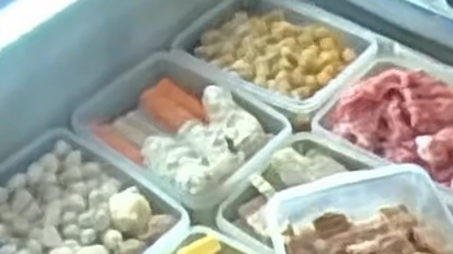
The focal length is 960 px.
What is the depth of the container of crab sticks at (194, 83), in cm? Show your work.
Endpoints: (119, 74), (260, 169)
Actual span ≈ 15.5 cm
Span in pixels = √((260 - 119)² + (169 - 74)²) = 170 px
Distance = focal length · actual span / span in pixels = 960 · 15.5 / 170 = 87.5 cm
